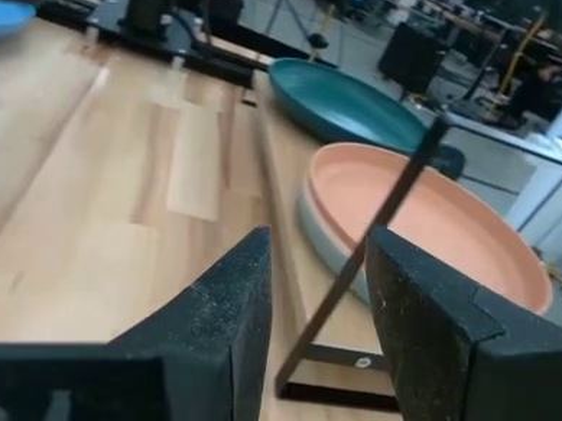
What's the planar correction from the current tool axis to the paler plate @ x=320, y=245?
Move the gripper 1.4 centimeters right and 9.4 centimeters down.

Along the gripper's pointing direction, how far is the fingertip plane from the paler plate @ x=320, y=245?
16.0 centimeters more.

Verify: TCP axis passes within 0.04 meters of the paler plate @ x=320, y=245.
No.

